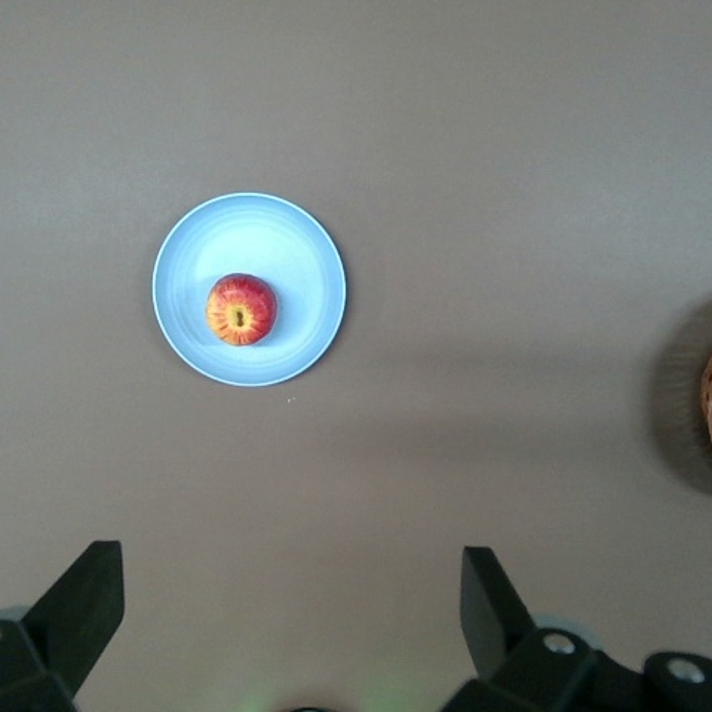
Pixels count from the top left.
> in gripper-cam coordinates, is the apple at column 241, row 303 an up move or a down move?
Up.
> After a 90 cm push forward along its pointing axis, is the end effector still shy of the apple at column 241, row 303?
No.
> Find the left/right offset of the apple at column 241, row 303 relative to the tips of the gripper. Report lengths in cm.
Left 7.6 cm.
